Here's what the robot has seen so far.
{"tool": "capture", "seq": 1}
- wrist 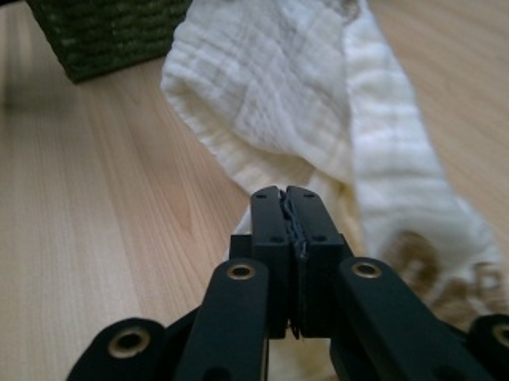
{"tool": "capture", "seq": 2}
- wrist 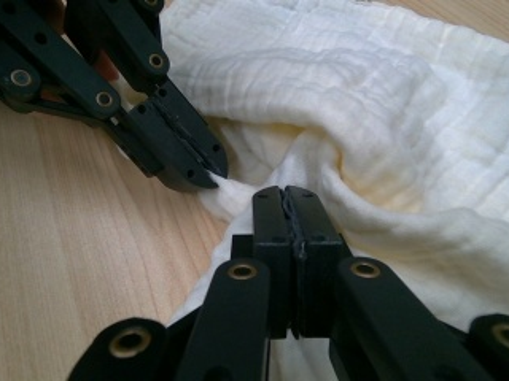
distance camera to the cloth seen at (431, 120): 5.4 inches
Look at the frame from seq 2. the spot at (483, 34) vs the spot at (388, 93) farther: the spot at (483, 34)
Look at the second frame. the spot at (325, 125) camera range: 4.2 inches
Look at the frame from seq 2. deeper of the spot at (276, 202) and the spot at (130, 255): the spot at (130, 255)
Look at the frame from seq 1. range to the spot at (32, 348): 6.6 inches
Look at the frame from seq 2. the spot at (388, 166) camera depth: 4.1 inches
